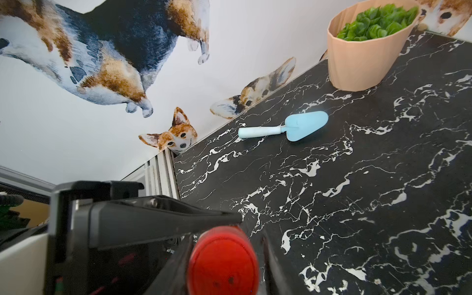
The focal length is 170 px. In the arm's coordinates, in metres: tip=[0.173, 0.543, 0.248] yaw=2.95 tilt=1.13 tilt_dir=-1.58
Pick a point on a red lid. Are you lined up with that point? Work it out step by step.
Red lid: at (222, 265)
Spot straight below the gripper: (230, 243)
Gap right in the picture ~ 0.002 m
Gap up in the picture ~ -0.011 m
Picture right, in the arm's axes = (cos(yaw), sin(yaw)) = (cos(2.95), sin(2.95)) = (-0.982, 0.190)
Picture up, in the arm's axes = (-sin(yaw), cos(yaw)) = (-0.190, -0.982)
Move = gap right * picture right + gap up * picture up = 0.002 * (-0.982, 0.190) + (-0.011) * (-0.190, -0.982) = (0.000, 0.011) m
Goal = tip + move = (0.173, 0.543) + (0.000, 0.011) = (0.173, 0.554) m
Length of the move = sqrt(0.000**2 + 0.011**2) = 0.011 m
Lined up (within 0.02 m)? 0.011 < 0.02, so yes
